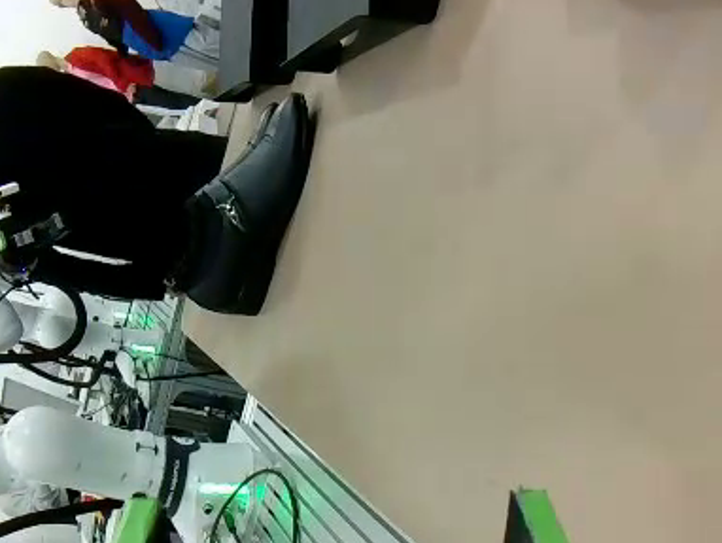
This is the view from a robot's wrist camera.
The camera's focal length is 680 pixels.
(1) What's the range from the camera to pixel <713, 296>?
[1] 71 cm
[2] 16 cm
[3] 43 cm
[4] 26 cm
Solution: 4
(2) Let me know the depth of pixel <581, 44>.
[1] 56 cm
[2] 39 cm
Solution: 2
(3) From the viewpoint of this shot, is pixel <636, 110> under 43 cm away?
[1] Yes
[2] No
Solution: 1
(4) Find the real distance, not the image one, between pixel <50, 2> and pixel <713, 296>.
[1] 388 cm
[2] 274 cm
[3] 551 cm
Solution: 3
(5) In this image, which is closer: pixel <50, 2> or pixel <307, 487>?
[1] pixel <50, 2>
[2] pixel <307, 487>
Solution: 2
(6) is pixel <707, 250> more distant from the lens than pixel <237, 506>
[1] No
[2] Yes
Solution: 1
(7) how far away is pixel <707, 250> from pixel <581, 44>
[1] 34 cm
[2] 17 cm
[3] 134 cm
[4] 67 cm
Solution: 2
